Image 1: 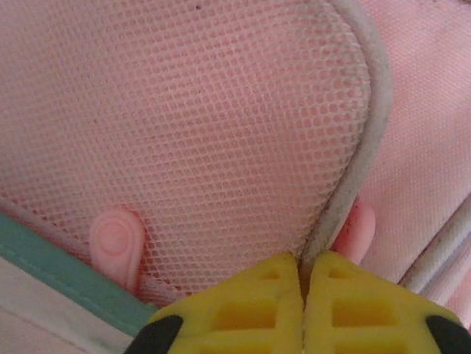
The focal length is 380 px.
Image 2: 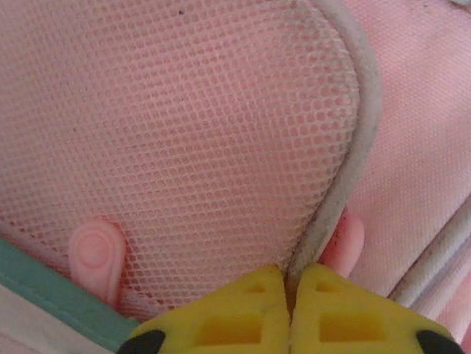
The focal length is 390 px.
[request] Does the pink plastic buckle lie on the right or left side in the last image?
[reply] left
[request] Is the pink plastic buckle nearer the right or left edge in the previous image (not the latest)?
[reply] left
